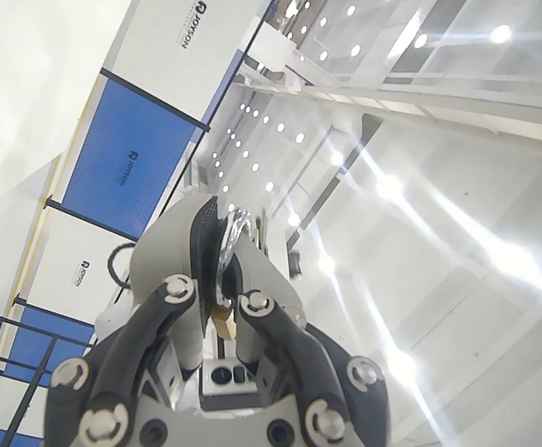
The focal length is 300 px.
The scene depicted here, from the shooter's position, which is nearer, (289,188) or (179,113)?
(179,113)

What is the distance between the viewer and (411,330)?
7409 millimetres

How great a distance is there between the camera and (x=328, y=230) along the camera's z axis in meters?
9.212

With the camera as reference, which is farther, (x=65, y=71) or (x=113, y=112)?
(x=113, y=112)

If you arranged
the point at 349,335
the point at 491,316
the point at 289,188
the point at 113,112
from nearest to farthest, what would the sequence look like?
1. the point at 113,112
2. the point at 491,316
3. the point at 349,335
4. the point at 289,188

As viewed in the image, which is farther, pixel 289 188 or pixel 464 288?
pixel 289 188

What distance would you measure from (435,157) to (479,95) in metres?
1.713

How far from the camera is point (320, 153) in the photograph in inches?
381.49

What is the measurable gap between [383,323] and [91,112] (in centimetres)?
770.8

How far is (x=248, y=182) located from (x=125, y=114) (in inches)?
330.46

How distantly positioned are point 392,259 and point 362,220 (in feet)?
4.301

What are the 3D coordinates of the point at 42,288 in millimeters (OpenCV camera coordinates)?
(-2865, 824, 3335)

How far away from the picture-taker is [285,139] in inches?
413.28

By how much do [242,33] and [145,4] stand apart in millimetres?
866

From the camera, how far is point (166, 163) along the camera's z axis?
118.02 inches

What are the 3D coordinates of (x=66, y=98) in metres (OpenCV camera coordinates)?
(-0.290, -0.181, 0.386)

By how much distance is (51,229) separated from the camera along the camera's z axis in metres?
2.997

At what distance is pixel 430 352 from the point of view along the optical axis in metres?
7.099

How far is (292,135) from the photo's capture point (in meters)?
10.368

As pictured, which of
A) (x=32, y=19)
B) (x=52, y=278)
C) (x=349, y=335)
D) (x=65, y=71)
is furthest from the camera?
(x=349, y=335)

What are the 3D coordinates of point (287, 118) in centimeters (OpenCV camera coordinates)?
(57.5, -362.7, 1061.4)

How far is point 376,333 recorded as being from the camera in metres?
7.846

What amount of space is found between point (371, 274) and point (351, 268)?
0.555m
